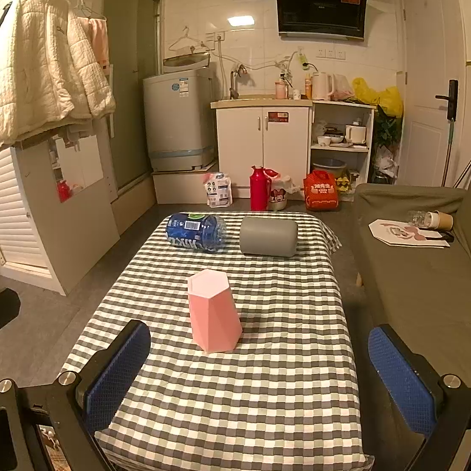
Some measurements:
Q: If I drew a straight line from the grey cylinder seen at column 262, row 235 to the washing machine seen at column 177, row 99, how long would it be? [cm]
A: 168.1
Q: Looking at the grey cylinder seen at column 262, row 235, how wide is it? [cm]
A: 7.0
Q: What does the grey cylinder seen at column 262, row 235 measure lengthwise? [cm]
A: 10.4
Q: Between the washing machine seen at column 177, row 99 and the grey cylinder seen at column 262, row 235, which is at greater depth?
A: washing machine
